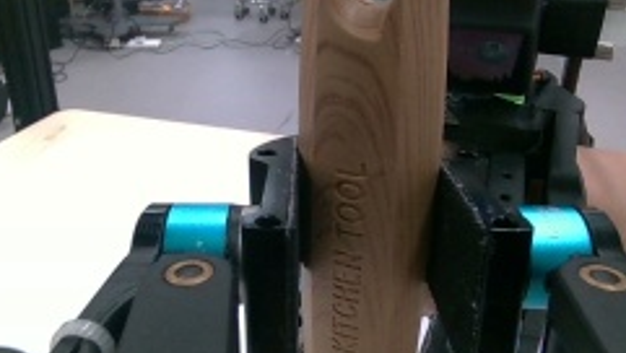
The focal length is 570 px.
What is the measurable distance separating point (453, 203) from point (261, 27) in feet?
12.85

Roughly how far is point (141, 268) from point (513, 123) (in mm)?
130

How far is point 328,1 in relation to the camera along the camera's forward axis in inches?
3.35

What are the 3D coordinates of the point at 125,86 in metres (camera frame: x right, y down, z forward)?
(-0.901, -0.433, 2.693)

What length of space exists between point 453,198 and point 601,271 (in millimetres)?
24

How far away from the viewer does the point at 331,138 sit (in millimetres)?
91

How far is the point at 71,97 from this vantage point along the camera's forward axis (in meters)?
2.53

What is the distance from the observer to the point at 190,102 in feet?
8.35

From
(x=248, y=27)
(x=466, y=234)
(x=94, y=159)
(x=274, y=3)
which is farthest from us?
(x=274, y=3)

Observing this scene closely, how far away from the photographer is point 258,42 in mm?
3489

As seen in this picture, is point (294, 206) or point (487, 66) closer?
point (294, 206)

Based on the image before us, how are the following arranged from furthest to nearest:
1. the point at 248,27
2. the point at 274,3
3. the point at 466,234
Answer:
the point at 274,3, the point at 248,27, the point at 466,234

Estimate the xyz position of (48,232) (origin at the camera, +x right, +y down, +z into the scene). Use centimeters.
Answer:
(-20.7, 4.4, 43.9)

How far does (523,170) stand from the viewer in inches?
6.70

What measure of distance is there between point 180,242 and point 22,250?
0.39 metres

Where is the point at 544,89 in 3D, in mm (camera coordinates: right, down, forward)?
(78, -29, 189)

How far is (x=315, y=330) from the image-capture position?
10.5 centimetres

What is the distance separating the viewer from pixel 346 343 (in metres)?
0.10

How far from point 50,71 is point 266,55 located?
1969 mm

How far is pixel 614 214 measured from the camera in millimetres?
222

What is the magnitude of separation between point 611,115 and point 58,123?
2.61 metres

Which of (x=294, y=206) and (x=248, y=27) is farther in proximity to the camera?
(x=248, y=27)

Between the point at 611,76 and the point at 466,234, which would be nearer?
the point at 466,234
